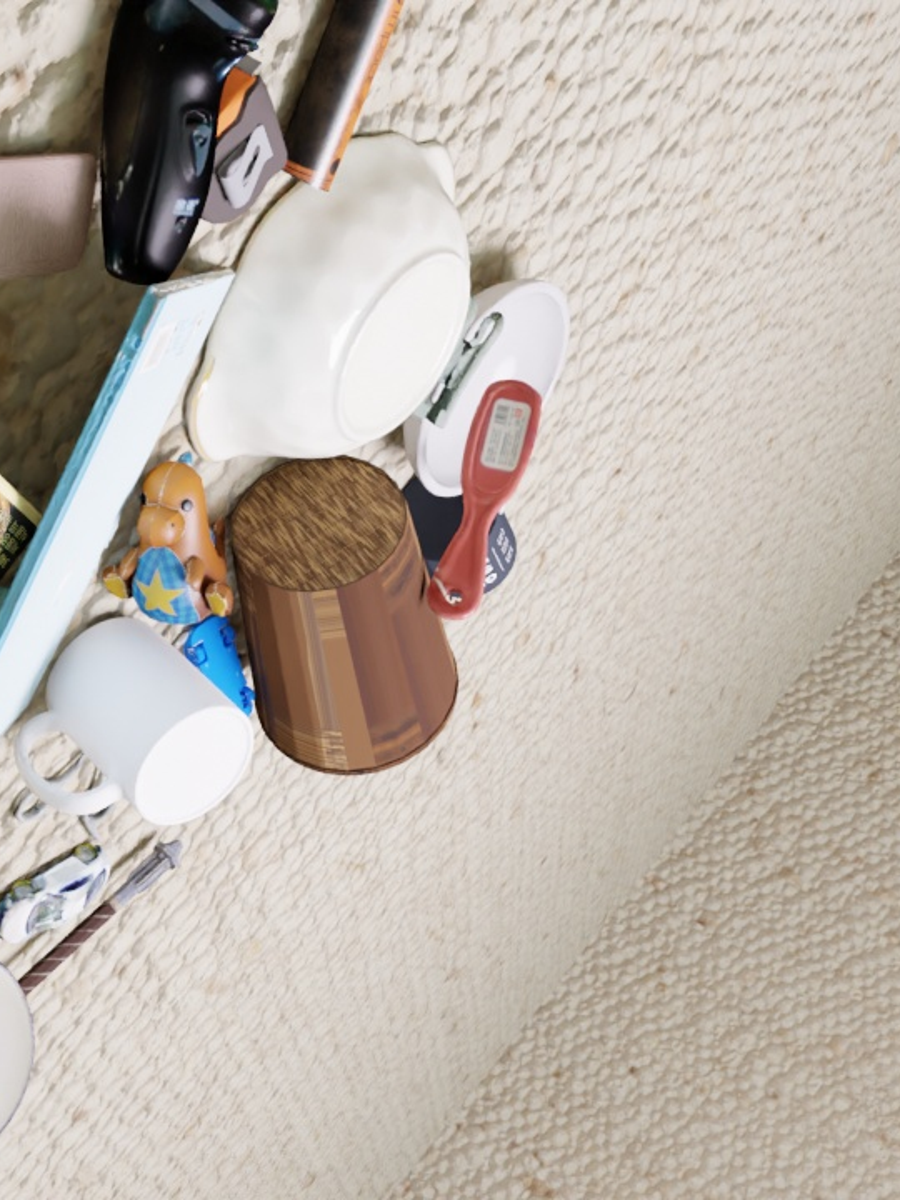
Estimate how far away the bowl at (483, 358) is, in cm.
97.1
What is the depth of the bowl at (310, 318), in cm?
81.2
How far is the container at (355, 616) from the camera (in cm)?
91.5
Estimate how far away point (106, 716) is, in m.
0.89
